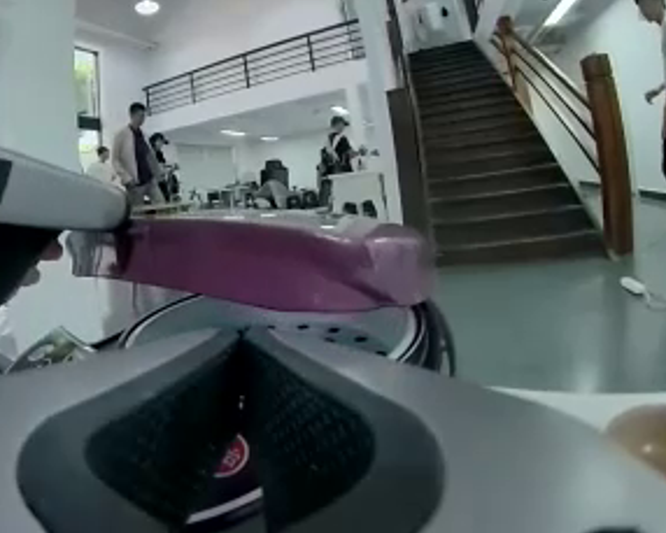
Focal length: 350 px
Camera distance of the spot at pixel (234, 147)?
Looks like 300.1 in.
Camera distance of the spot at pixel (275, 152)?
Looks like 296.4 in.
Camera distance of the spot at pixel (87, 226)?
Looks like 5.6 in.
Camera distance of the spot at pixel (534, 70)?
Looks like 120.3 in.
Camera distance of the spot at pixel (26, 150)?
Looks like 32.2 in.
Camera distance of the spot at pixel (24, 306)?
Looks like 36.5 in.
